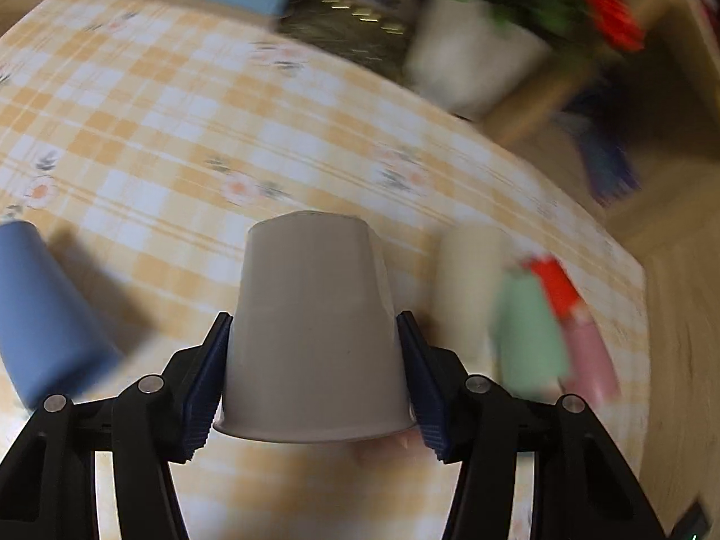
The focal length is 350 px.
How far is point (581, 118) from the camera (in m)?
0.595
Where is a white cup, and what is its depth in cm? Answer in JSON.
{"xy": [314, 368], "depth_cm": 8.6}
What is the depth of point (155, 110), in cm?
27.4
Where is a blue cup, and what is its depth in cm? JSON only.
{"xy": [52, 342], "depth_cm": 12.4}
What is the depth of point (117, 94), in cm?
26.9
